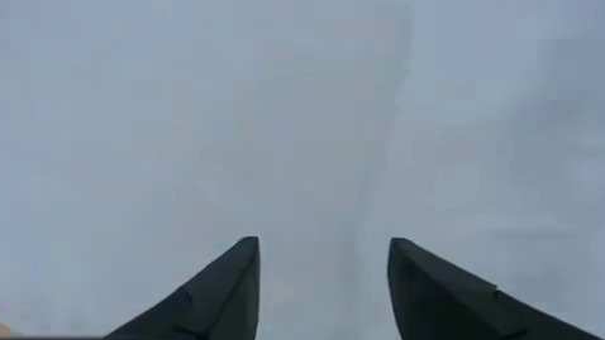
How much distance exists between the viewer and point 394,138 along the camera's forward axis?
0.796 feet

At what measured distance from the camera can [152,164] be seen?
0.840 feet

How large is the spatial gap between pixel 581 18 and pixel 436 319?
247 mm

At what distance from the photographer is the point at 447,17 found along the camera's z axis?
0.830 ft

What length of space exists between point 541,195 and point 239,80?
0.189 meters

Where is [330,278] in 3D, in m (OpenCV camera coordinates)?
(0.016, 0.063, 0.233)

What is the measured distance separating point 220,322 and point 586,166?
0.788ft

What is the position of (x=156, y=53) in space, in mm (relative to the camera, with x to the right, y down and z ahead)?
(-95, -76, 269)

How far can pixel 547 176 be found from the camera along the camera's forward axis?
9.05 inches

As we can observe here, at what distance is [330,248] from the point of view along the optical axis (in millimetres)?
236

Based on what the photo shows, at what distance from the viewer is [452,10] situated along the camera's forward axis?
0.253m

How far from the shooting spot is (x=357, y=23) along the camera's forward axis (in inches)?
10.22

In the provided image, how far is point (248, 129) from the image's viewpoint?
0.834 feet

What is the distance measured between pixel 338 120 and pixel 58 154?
0.182 metres

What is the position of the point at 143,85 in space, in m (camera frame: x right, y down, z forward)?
(-0.103, -0.055, 0.266)

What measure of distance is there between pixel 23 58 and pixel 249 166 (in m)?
0.177

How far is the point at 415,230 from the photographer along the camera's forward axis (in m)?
0.231

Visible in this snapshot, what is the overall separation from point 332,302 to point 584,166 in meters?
0.161
